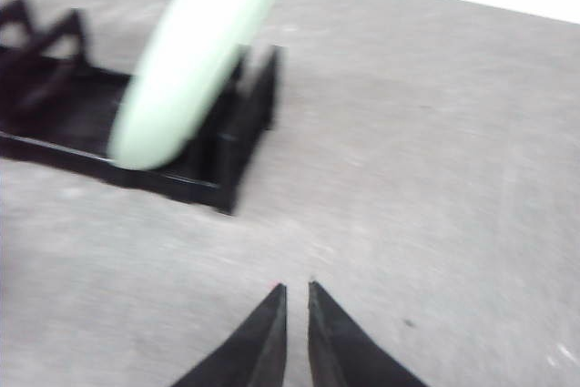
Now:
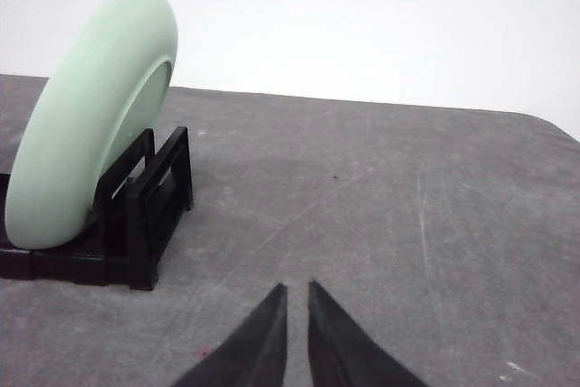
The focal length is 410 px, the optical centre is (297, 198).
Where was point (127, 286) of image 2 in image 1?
[212, 208]
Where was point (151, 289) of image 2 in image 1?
[233, 214]
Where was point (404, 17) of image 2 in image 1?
out of view
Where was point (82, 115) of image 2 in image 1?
[186, 67]
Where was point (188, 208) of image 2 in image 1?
[269, 128]
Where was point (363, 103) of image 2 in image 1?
[473, 4]
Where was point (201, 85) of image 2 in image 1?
out of view
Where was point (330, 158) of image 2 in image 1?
[421, 81]
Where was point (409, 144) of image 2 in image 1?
[515, 70]
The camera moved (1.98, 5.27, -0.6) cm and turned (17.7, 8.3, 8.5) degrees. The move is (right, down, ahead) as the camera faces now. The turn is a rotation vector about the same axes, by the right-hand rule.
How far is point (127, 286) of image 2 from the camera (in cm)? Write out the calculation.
In image 1: (212, 208)
Lens distortion: small
With the camera's turn undone = (212, 208) rotated by (-17.7, -8.3, -8.5) degrees = (152, 362)
Disparity in y = 362 - 286 = 76 px
Pixels from centre = 362 - 198 = 164 px
Depth = (focal length * move down - pixels from centre * move ahead) / disparity = (410 * 5.27 - 164 * (-0.6)) / 76 = (2160.7 - (-98.4)) / 76 = 2259.1 / 76 = 29.7 cm
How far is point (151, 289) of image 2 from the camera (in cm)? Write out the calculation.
In image 1: (233, 214)
Lens distortion: small
With the camera's turn undone = (233, 214) rotated by (-17.7, -8.3, -8.5) degrees = (177, 365)
Disparity in y = 365 - 289 = 76 px
Pixels from centre = 365 - 198 = 167 px
Depth = (focal length * move down - pixels from centre * move ahead) / disparity = (410 * 5.27 - 167 * (-0.6)) / 76 = (2160.7 - (-100.2)) / 76 = 2260.9 / 76 = 29.7 cm
